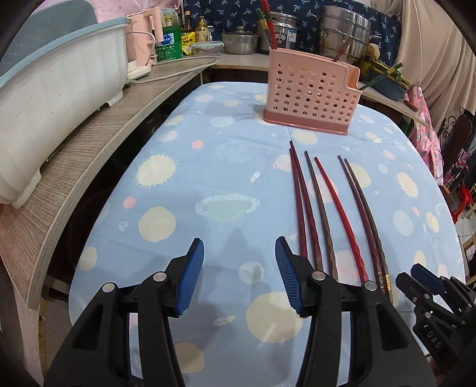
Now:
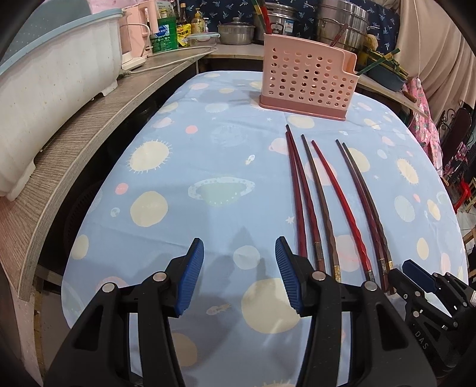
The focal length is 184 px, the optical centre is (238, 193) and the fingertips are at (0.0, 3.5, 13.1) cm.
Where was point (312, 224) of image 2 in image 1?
[313, 240]
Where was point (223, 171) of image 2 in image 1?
[229, 188]
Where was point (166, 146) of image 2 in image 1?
[172, 161]
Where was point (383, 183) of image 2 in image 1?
[383, 198]
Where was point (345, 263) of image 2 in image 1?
[344, 277]
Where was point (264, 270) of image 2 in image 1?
[267, 284]
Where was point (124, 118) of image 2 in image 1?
[130, 131]
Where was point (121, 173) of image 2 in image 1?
[128, 186]
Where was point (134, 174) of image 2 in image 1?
[141, 189]
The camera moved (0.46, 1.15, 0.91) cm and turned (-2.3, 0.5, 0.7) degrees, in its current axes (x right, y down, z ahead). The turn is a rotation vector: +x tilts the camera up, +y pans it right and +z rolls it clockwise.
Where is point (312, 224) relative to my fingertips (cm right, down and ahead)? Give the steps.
In image 1: (313, 240)
Lens distortion: small
Without the rotation = (313, 240) rotated by (2.3, -0.5, -0.7) degrees = (311, 231)
Parallax in y = 231 - 224 = 7 px, too small to triangulate
Estimated depth: about 17.9 cm
Right of the camera: about 7.7 cm
Down from the camera: about 3.2 cm
From the fingertips = (right, down, depth) - fingertips = (7.7, 3.2, 17.9) - (0.0, 3.5, 13.1) = (7.7, -0.3, 4.8) cm
Between the fingers? no
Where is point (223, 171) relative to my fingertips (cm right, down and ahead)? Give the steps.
In image 1: (229, 188)
Lens distortion: small
Without the rotation = (229, 188) rotated by (2.3, -0.5, -0.7) degrees = (227, 181)
Parallax in y = 181 - 171 = 10 px
Pixels from centre = 181 - 193 = -12 px
Depth = (focal length * move down - pixels from centre * move ahead) / parallax = (184 * 1.15 - (-12) * 0.91) / 10 = (211.6 - (-10.92)) / 10 = 222.52 / 10 = 22.3 cm
Right of the camera = (x - centre x) * depth / focal length = (223 - 238) * 22.3 / 184 = -1.8 cm
Down from the camera = (y - centre y) * depth / focal length = (171 - 193) * 22.3 / 184 = -2.7 cm
From the fingertips = (right, down, depth) - fingertips = (-1.8, -2.7, 22.3) - (0.0, 3.5, 13.1) = (-1.8, -6.2, 9.2) cm
Between the fingers? no
